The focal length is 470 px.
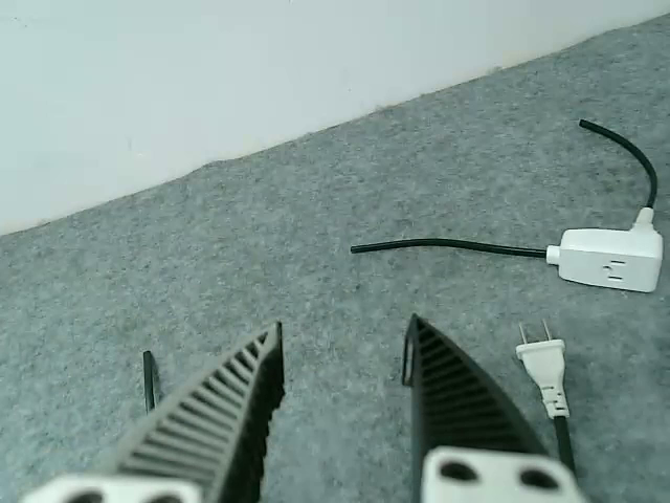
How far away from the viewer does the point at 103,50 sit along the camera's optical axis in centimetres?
41.3

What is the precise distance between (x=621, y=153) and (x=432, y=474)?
14.25 inches

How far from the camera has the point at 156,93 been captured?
0.445m

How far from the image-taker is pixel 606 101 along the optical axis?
1.319ft

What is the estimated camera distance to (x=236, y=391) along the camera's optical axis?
0.320 feet

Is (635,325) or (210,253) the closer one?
(635,325)

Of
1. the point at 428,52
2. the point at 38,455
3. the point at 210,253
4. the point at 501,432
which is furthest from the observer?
the point at 428,52

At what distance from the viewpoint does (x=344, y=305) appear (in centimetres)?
32.2

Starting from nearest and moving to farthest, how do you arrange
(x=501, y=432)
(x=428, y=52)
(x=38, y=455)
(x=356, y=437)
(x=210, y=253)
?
1. (x=501, y=432)
2. (x=356, y=437)
3. (x=38, y=455)
4. (x=210, y=253)
5. (x=428, y=52)

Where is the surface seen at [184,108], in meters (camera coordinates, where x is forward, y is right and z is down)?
(0.458, -0.143, -0.139)

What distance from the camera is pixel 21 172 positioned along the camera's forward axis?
473mm

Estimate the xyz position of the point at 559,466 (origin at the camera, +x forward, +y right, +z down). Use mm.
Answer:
(74, 35, 33)

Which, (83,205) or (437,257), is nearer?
(437,257)

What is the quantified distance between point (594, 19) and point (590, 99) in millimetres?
117

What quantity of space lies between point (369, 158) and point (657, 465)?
31.0cm

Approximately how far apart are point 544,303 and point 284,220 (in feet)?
0.708

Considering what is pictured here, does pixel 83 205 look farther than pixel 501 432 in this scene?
Yes

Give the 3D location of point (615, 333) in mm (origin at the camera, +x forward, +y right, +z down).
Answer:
(260, 155, 45)

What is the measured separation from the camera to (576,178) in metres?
0.348

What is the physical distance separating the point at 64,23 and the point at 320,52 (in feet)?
0.719

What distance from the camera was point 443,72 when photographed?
0.477 meters

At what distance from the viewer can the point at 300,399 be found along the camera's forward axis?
0.281 metres

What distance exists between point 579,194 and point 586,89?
0.469 feet
